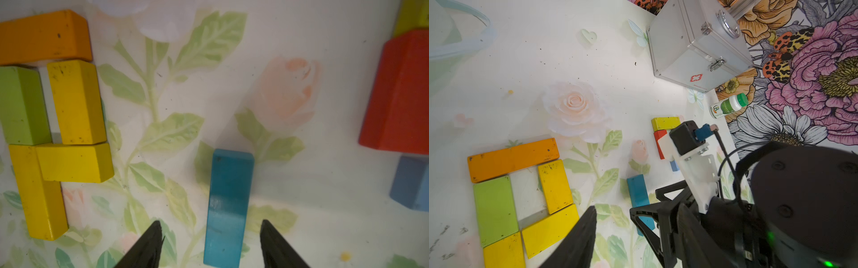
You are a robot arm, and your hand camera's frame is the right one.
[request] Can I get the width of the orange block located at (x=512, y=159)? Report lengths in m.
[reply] 0.028 meters
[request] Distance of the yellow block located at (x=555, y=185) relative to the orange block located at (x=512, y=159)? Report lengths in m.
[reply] 0.059 meters
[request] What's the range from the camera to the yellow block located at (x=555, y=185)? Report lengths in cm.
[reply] 20.1 centimeters
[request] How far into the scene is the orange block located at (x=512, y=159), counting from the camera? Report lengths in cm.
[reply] 18.5 centimeters
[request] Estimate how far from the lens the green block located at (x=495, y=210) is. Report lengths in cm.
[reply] 16.3 centimeters
